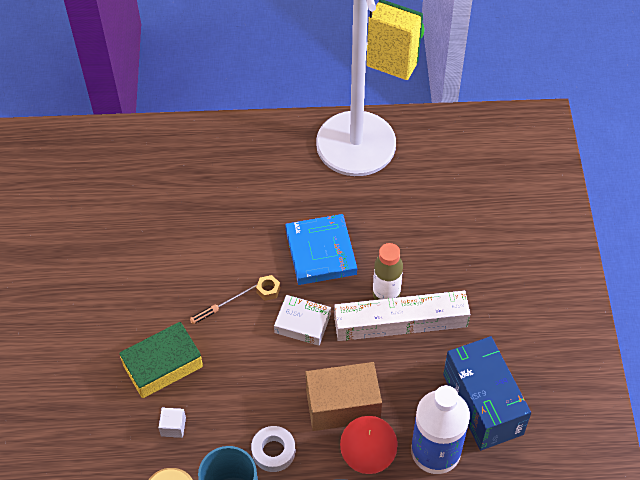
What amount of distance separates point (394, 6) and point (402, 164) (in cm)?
40.4

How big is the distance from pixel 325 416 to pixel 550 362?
1.151 ft

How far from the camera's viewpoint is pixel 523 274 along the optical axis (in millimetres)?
1798

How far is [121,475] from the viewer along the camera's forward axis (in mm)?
1621

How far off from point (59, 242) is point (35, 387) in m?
0.253

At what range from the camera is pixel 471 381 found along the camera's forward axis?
5.297 ft

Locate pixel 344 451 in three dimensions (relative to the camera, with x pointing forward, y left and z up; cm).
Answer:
(158.6, -3.3, -28.8)

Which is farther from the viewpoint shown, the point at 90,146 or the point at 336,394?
the point at 90,146

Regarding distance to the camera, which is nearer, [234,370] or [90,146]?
[234,370]

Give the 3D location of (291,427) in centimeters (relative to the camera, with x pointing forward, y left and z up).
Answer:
(165.9, 4.1, -26.7)

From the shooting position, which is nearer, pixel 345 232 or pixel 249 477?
pixel 249 477

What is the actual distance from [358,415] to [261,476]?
159mm

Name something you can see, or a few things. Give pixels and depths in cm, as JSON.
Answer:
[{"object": "bottle", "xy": [439, 430], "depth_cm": 151.4}]

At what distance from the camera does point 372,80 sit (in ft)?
10.441

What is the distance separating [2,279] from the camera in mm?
1799

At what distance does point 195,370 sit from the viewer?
5.601 ft

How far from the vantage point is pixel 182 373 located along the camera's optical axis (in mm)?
1692

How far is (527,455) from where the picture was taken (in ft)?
5.360
